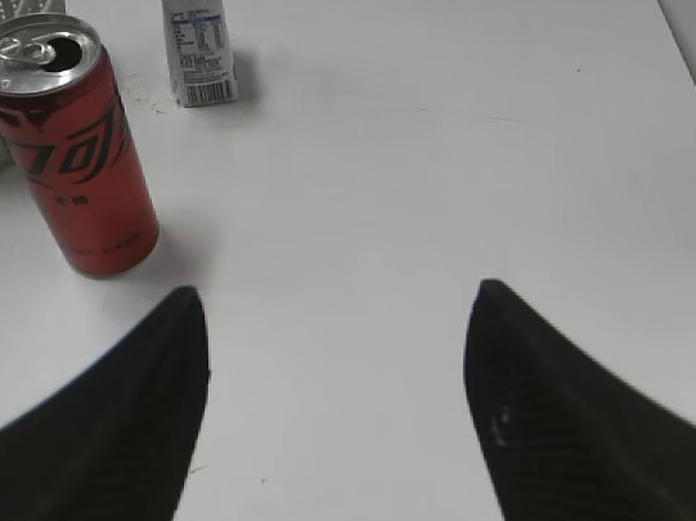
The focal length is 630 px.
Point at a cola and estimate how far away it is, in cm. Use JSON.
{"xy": [66, 151], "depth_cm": 28.6}
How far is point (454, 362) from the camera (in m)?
0.345
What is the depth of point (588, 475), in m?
0.071
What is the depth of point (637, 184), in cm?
43.2
